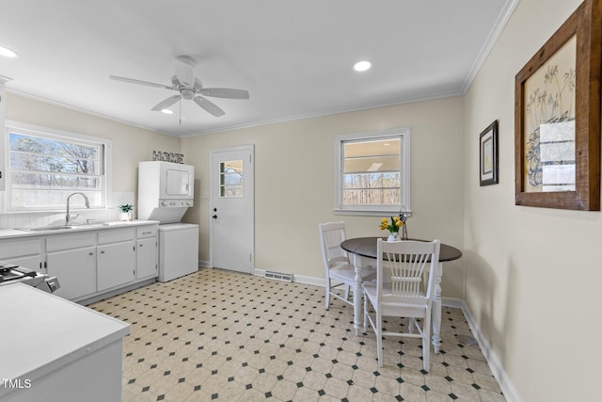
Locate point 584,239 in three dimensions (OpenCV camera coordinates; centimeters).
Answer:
(115, 16, 103)

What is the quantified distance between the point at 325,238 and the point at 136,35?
2558mm

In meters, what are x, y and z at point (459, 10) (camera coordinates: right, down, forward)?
(1.07, -1.28, 1.71)

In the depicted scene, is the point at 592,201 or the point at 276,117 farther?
the point at 276,117

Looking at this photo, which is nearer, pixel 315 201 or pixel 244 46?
pixel 244 46

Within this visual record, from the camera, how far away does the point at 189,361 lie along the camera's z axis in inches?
79.0

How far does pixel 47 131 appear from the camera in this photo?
125 inches

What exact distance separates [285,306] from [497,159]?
254cm

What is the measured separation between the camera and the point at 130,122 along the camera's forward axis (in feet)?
13.3

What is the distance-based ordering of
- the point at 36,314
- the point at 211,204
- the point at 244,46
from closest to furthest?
the point at 36,314 → the point at 244,46 → the point at 211,204

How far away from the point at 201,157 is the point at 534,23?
15.0ft

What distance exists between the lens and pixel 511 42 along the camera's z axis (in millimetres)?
1708

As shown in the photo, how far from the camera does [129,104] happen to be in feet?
10.8

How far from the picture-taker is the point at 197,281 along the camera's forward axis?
12.8ft

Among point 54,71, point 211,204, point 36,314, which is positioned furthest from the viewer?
point 211,204

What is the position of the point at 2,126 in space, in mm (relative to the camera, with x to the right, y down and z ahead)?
(-2770, -689, 2352)

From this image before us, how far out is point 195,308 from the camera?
2947mm

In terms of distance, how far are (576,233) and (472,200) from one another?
5.50 feet

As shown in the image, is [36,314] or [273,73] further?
[273,73]

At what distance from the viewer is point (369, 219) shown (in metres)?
3.38

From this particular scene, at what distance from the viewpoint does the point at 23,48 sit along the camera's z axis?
2109mm

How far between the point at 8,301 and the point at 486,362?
2921 millimetres

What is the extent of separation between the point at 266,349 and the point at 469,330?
76.6 inches
